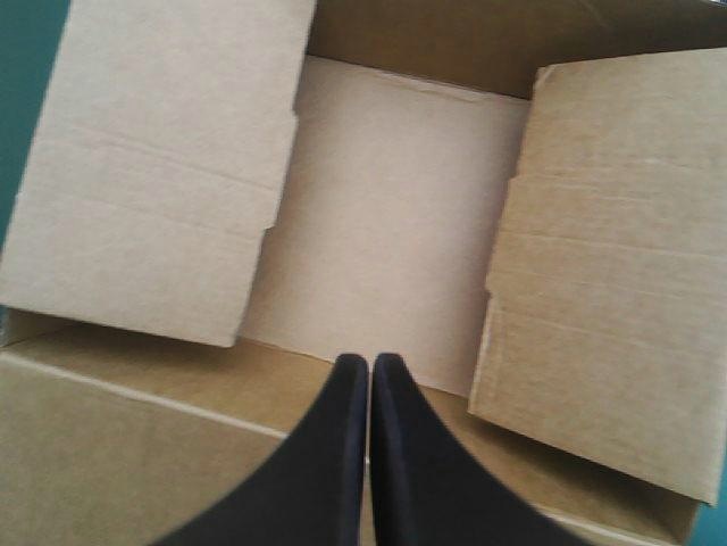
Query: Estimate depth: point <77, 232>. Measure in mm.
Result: around 215 mm
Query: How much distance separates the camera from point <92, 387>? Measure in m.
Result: around 0.206 m
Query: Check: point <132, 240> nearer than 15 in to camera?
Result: yep
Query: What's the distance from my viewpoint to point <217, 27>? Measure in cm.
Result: around 23.9 cm
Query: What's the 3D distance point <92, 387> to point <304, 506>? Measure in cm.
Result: around 16.8 cm
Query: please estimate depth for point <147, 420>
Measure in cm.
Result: around 20.4 cm
